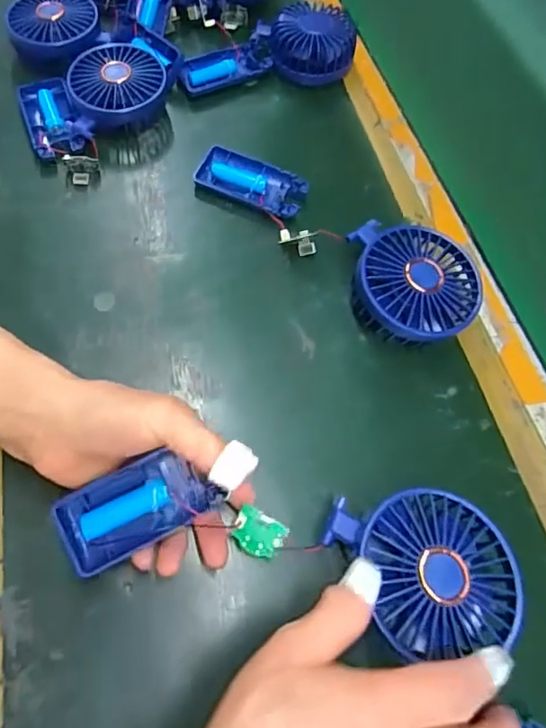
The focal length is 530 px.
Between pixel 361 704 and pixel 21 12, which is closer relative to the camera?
pixel 361 704

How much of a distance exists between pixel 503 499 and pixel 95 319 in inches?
11.92

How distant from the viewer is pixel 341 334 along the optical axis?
409 millimetres

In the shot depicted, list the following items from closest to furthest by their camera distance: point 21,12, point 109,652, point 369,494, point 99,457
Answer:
point 99,457, point 109,652, point 369,494, point 21,12

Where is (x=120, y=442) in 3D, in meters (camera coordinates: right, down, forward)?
(-0.079, 0.038, 0.276)

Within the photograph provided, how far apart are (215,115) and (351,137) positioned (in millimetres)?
132

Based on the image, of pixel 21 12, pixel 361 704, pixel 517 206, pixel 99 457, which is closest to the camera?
pixel 361 704

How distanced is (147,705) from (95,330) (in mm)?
221

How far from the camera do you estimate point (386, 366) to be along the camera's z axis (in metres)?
0.409

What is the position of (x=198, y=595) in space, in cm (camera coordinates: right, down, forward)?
(-4.7, 13.1, 34.1)

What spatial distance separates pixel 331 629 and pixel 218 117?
416 mm

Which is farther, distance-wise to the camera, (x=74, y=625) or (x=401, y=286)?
(x=401, y=286)

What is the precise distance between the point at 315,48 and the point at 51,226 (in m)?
0.303

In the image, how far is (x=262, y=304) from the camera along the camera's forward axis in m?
0.401

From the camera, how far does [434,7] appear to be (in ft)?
2.269

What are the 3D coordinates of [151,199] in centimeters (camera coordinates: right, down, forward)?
(-10.4, -14.2, 42.3)

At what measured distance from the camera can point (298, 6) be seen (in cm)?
47.7

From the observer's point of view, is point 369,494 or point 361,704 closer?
point 361,704

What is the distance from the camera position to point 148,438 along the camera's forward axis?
0.274 meters

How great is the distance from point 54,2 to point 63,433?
42.5 centimetres

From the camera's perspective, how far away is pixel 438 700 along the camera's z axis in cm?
26.2

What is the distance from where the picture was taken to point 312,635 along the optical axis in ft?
0.882

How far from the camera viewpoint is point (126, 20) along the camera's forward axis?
454 millimetres
